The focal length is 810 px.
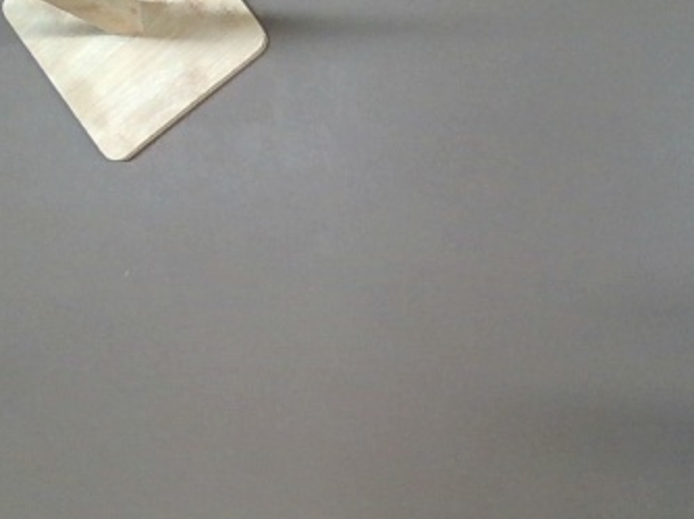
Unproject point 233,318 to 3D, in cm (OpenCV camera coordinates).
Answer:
(-9.1, 4.8, 64.6)

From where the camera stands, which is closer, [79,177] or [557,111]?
[557,111]

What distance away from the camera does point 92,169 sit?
651mm

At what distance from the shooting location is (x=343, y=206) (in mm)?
628

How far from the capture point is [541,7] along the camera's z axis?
59.9cm

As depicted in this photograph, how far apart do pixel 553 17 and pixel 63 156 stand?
0.397 meters

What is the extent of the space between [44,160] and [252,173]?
175 mm

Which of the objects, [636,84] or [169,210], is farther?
[169,210]

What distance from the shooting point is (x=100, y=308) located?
0.659 metres

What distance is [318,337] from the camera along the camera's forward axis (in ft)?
2.095

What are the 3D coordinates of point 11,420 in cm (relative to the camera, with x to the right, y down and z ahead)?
(-28.8, 13.8, 67.7)

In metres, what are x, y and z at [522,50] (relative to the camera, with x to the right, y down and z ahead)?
(0.129, -0.154, 0.603)

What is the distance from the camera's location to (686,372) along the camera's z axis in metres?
0.605

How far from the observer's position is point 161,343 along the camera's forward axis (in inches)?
25.79

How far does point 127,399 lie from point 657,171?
0.453 meters

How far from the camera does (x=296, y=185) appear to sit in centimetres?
63.2

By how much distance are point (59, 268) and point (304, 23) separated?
0.281 metres

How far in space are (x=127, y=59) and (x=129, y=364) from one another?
0.806 ft

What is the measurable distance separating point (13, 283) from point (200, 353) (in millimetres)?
171

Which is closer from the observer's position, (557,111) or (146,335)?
(557,111)

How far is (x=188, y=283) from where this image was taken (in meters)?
0.649
